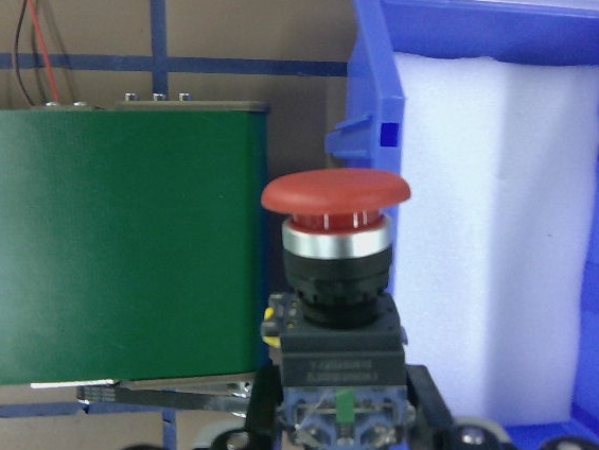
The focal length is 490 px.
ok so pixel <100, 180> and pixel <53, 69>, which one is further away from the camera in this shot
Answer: Pixel <53, 69>
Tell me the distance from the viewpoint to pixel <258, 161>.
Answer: Approximately 10.8 inches
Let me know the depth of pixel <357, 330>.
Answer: Approximately 5.2 inches
